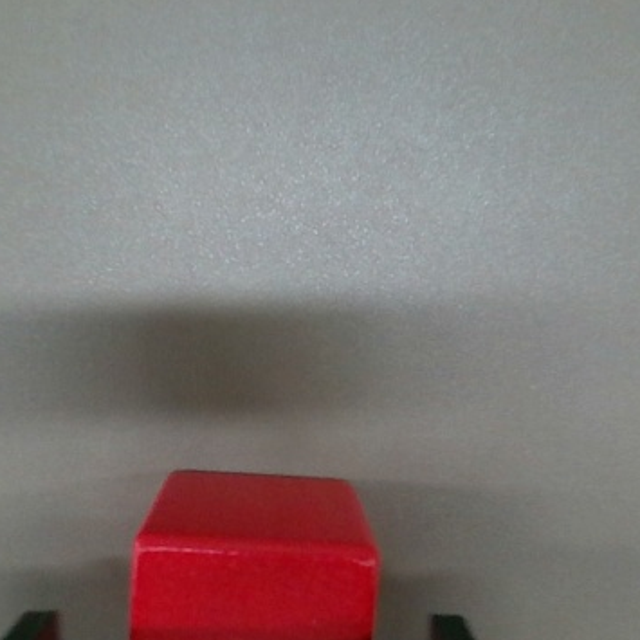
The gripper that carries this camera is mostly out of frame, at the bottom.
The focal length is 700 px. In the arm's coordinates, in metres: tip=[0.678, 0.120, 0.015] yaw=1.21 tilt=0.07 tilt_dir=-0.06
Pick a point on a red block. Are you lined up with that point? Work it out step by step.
Red block: at (255, 615)
Going straight down, the gripper lands at: (244, 636)
Gap right in the image: about 0.003 m
Gap up in the image: about 0.016 m
Image right, in the arm's axes = (cos(yaw), sin(yaw)) = (cos(1.21), sin(1.21)) = (0.353, 0.936)
Image up, in the arm's axes = (-sin(yaw), cos(yaw)) = (-0.936, 0.353)
Move = gap right * image right + gap up * image up = 0.003 * (0.353, 0.936) + 0.016 * (-0.936, 0.353) = (-0.014, 0.008) m
New position = tip + move = (0.678, 0.120) + (-0.014, 0.008) = (0.664, 0.128) m
Length of the move = sqrt((-0.014)^2 + 0.008^2) = 0.016 m
Lined up (within 0.02 m)? 0.016 < 0.02, so yes
